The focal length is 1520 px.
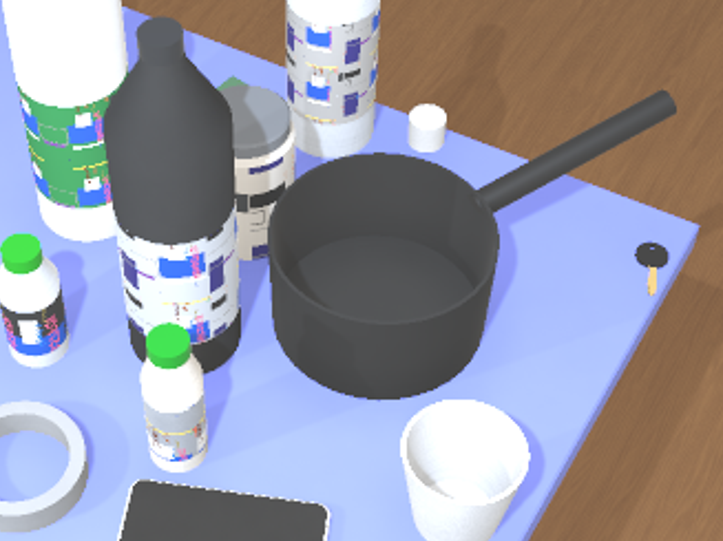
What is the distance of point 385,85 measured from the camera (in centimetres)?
263.4

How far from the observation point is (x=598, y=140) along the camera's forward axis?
1.19 m

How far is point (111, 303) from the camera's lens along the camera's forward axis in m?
1.21

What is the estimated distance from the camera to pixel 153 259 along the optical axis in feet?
3.49

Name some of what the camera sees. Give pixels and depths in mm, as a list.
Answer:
- bottle (32, 303): 1108 mm
- pot (403, 259): 1246 mm

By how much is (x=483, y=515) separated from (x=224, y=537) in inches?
7.10

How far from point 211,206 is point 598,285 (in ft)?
1.17

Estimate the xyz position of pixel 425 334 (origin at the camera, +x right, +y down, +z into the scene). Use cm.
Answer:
(4.5, 4.5, 110.5)

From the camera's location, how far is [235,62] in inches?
55.10

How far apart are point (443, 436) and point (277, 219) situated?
0.690ft

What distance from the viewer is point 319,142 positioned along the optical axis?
131.0cm

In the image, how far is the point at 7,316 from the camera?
112.6 cm

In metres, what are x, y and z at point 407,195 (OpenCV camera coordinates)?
(0.036, -0.060, 1.223)

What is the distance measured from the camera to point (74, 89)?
1122 millimetres
